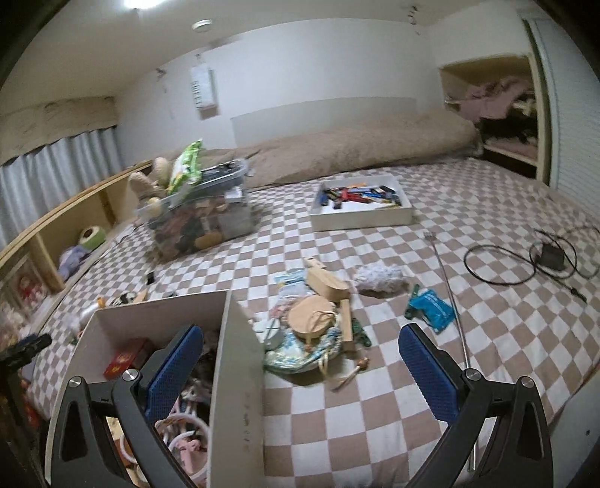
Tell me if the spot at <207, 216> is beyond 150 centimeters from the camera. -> no
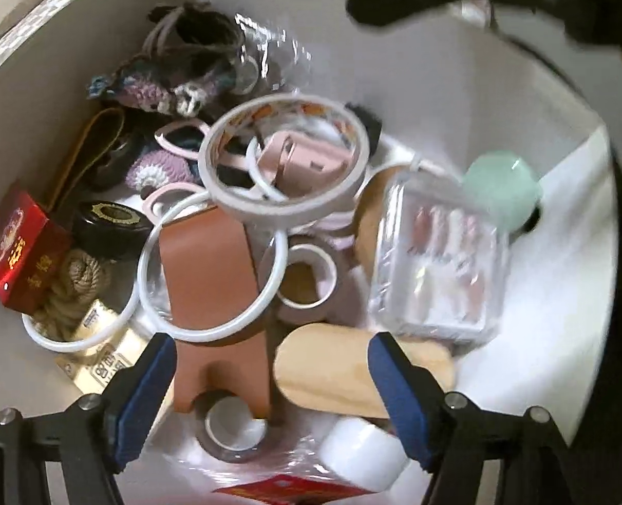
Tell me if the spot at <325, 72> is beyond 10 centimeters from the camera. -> yes
